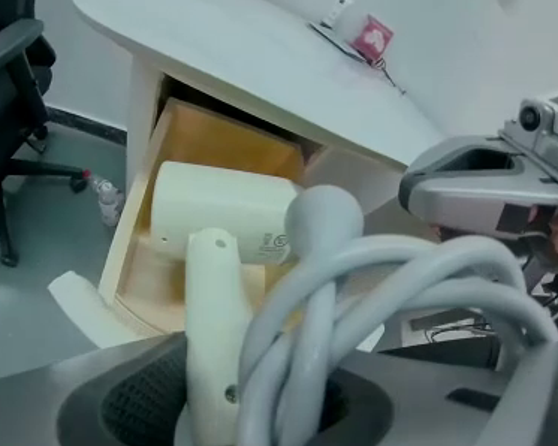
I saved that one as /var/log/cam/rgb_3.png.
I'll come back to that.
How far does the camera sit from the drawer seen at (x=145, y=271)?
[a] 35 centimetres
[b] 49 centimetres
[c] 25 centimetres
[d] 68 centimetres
c

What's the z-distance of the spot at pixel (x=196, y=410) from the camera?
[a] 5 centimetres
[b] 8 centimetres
b

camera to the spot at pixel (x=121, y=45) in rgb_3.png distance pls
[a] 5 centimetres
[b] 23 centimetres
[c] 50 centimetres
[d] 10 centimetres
d

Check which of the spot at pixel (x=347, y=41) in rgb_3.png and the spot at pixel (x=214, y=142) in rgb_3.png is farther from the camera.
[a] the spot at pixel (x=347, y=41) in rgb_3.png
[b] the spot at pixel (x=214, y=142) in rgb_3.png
a

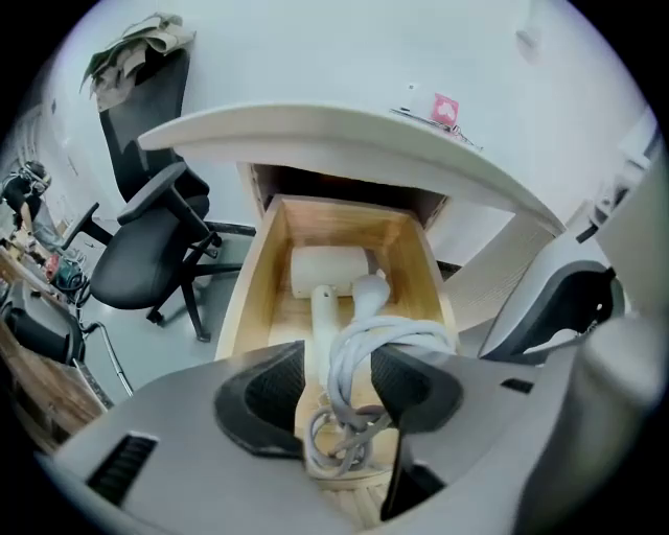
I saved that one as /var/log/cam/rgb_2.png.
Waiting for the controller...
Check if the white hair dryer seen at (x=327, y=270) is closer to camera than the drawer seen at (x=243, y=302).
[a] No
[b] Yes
a

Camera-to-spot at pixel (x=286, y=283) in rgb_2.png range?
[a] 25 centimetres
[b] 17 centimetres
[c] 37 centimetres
a

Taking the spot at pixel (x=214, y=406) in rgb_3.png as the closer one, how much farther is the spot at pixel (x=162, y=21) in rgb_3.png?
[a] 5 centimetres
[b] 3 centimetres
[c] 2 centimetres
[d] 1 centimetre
a

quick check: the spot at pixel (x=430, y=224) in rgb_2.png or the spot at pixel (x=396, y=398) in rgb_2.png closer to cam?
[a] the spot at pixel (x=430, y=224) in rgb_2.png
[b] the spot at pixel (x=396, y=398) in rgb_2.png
b

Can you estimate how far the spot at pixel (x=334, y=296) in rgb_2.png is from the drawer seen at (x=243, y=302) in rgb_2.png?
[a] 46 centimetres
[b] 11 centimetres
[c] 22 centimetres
b

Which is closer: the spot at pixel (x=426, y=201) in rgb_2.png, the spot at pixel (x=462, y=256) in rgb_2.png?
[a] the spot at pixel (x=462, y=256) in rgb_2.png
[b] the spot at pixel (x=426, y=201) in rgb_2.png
b

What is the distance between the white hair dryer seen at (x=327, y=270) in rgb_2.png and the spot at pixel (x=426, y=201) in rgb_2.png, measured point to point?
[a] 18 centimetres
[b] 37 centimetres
a

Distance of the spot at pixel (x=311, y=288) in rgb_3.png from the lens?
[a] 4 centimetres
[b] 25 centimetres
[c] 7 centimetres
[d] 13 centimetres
c

